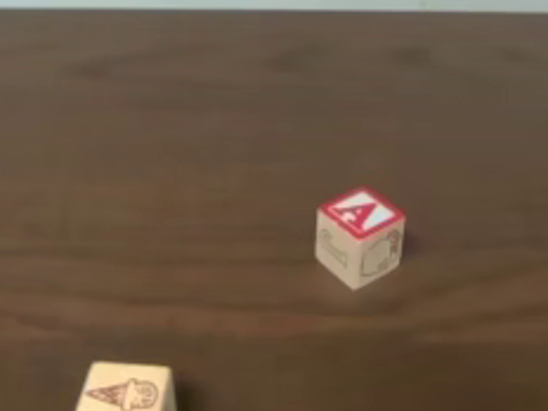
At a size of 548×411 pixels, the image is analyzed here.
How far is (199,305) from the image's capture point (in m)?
0.349

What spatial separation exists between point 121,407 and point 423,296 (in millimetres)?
151

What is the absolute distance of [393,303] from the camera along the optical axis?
35.3 centimetres

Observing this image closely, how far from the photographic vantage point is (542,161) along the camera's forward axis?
44.2 centimetres

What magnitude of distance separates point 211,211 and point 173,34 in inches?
8.66

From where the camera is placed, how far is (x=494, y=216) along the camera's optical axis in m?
0.402

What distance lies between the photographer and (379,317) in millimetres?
345

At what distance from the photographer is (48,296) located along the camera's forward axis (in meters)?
0.352

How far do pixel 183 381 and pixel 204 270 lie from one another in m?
0.066

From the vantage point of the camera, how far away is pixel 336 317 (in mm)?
344

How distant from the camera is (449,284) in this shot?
361mm

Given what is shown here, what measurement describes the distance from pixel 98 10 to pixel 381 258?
1.179 ft

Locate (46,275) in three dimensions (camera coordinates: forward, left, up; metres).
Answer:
(0.363, 0.107, -0.032)

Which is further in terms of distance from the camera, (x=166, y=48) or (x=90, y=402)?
(x=166, y=48)

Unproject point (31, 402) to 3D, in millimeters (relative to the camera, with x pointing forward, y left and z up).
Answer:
(306, 94, -76)

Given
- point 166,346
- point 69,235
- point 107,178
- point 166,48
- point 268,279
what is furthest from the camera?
point 166,48

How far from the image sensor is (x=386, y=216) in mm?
350

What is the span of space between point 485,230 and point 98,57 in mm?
298

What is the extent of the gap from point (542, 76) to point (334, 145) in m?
0.174

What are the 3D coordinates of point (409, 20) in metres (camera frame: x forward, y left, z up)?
(0.599, -0.108, 0.147)

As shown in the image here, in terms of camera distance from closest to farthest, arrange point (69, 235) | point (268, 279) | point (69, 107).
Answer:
point (268, 279)
point (69, 235)
point (69, 107)

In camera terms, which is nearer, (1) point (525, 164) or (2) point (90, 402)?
(2) point (90, 402)

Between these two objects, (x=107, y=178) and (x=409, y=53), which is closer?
(x=107, y=178)
